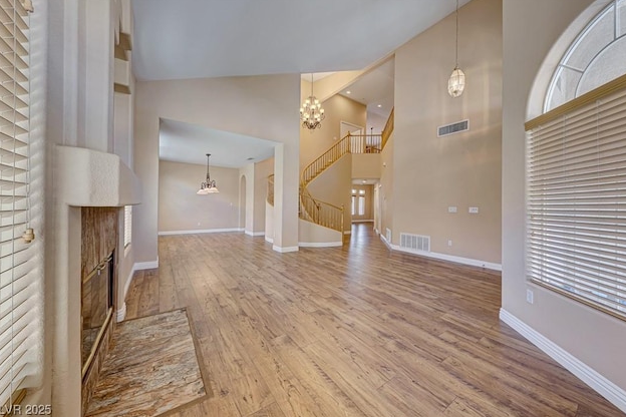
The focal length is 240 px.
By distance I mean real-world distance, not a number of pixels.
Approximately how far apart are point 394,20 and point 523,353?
600cm

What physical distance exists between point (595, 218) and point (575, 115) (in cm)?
87

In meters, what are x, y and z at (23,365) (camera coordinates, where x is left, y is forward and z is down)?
(1.08, 0.91, 0.59)

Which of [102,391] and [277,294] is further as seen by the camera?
[277,294]

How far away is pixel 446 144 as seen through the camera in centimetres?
569

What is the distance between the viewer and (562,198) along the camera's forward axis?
2.08 m

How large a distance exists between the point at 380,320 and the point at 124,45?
146 inches

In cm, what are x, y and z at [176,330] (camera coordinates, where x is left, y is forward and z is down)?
(142, 250, 126)

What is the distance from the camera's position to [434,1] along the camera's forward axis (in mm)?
5056

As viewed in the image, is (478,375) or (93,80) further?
(478,375)

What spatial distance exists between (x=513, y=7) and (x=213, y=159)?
854 cm

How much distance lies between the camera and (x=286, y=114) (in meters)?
6.43

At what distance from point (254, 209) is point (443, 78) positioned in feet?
24.6

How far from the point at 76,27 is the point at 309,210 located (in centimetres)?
743

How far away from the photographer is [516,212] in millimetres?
2535

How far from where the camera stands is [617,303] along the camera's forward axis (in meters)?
1.64

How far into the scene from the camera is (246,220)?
10408 mm

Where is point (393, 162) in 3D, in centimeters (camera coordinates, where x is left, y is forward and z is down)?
(-237, 697, -133)

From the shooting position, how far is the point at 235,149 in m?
7.12

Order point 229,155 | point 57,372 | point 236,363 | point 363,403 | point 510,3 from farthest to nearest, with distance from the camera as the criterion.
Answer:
1. point 229,155
2. point 510,3
3. point 236,363
4. point 363,403
5. point 57,372

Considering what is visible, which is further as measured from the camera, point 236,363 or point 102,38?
point 236,363

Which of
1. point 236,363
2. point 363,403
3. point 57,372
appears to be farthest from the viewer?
point 236,363

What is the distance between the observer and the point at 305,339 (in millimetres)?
2337
